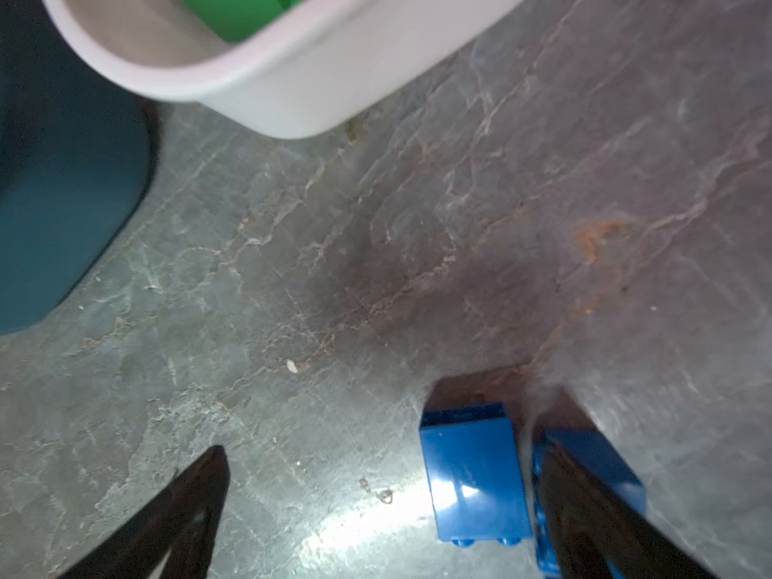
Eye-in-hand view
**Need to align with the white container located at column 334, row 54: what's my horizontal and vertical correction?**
left by 1 cm, then up by 10 cm

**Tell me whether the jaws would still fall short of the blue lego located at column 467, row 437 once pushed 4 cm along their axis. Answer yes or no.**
no

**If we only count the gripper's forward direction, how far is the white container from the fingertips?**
approx. 4 cm

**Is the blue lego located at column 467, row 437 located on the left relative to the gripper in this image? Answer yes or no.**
no

